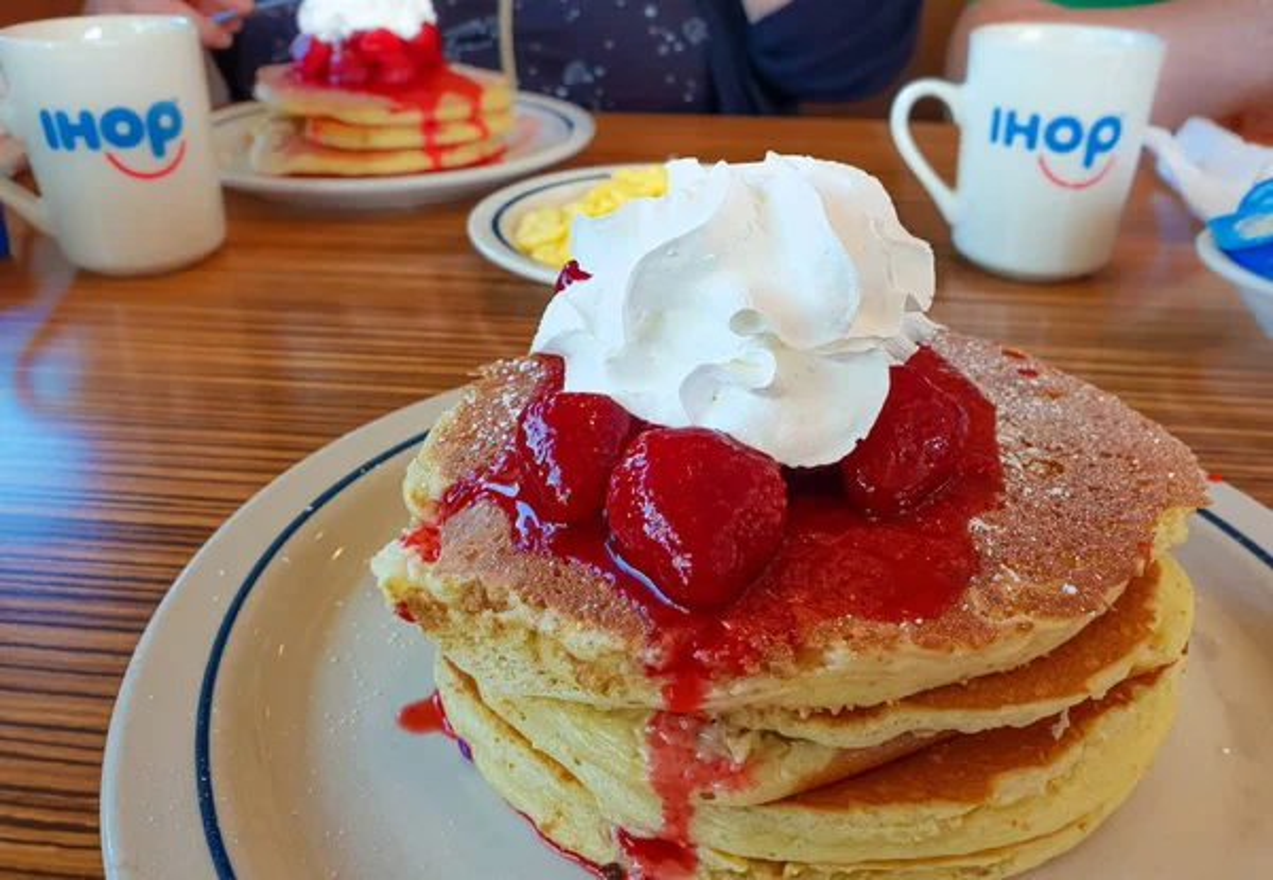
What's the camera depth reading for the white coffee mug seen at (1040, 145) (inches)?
25.2 inches
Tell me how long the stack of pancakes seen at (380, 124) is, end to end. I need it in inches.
5.5 inches
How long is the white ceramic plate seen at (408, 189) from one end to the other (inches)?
8.0 inches
